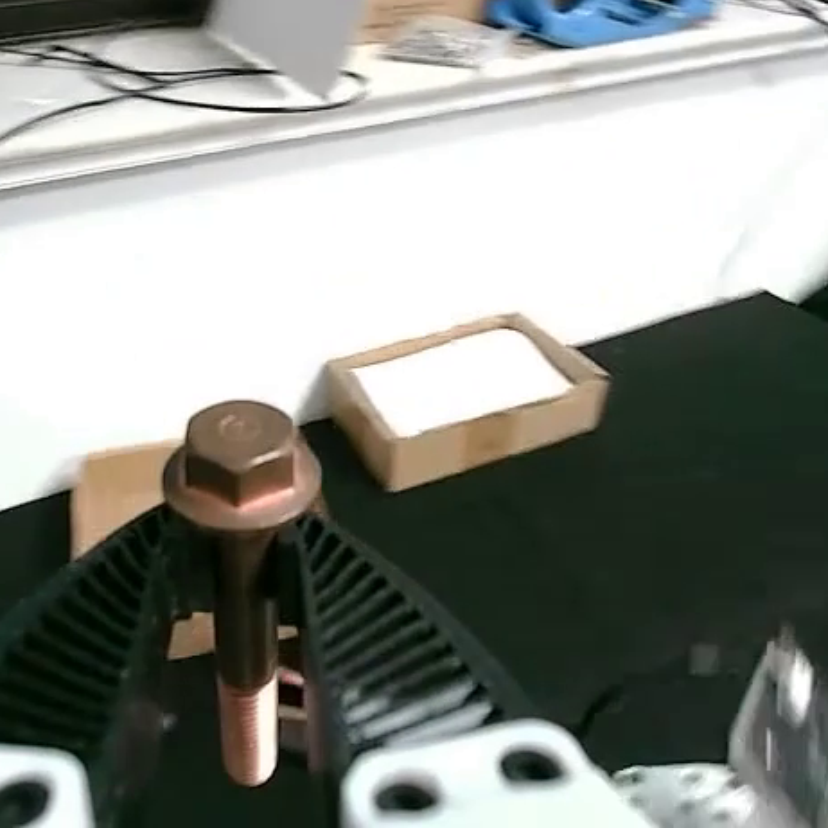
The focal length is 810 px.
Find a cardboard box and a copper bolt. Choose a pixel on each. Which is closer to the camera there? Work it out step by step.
Cardboard box: pixel (460, 446), depth ≈ 57.4 cm
Copper bolt: pixel (241, 478), depth ≈ 10.9 cm
Depths: 10.9 < 57.4
Closer: copper bolt
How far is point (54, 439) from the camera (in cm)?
56.0
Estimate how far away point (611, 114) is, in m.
0.61
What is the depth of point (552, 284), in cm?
68.5
